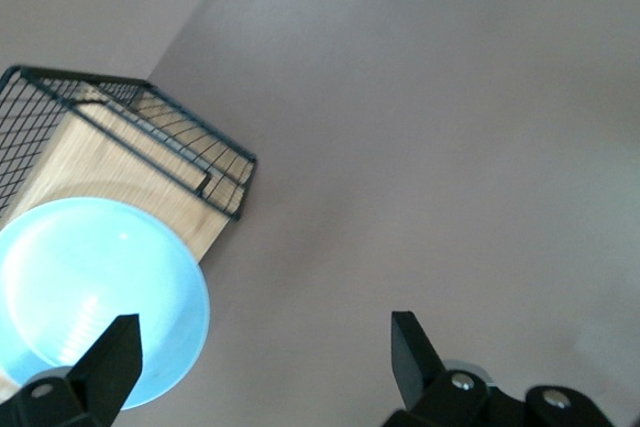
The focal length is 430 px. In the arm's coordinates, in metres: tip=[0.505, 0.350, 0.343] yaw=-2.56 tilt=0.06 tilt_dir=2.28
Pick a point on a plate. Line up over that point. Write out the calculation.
Plate: pixel (72, 285)
Where the gripper would land: (279, 163)
Gap right in the picture ≈ -0.169 m
Gap up in the picture ≈ -0.068 m
Picture right, in the arm's axes = (cos(yaw), sin(yaw)) = (cos(-2.56), sin(-2.56)) = (-0.836, -0.549)
Picture up, in the arm's axes = (-sin(yaw), cos(yaw)) = (0.549, -0.836)
Move = gap right × picture right + gap up × picture up = -0.169 × (-0.836, -0.549) + (-0.068) × (0.549, -0.836) = (0.104, 0.150) m
New position = tip + move = (0.505, 0.350) + (0.104, 0.150) = (0.609, 0.500) m
Distance to move = √(0.104² + 0.150²) = 0.183 m
Already lined up (within 0.02 m)? 0.183 ≥ 0.02, so no
